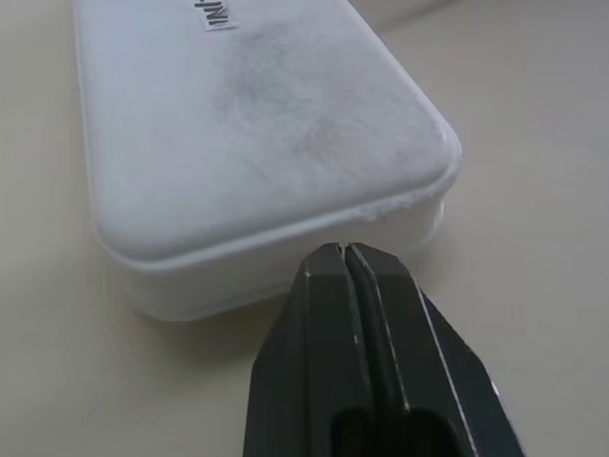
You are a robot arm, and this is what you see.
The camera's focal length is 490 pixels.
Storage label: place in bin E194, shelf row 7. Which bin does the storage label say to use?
Bin E194.

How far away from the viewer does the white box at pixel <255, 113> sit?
10.7 centimetres.

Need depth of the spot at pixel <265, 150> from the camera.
10.1 centimetres.

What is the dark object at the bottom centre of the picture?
It is a black gripper with its two jaws close together.

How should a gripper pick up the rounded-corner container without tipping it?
Grip it firmly and keep it level.

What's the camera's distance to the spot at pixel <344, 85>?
11.2 centimetres.

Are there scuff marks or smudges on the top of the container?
Yes, the top has greyish smudges on it.

